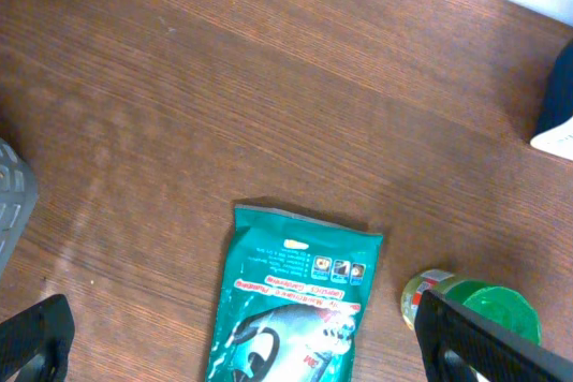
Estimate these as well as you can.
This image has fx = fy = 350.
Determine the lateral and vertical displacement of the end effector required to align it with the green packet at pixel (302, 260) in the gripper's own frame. right by 5.0 centimeters, down by 12.2 centimeters
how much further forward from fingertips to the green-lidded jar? about 12.4 centimeters
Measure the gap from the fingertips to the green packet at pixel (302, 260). about 22.4 centimeters
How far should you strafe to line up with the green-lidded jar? right by 17.9 centimeters
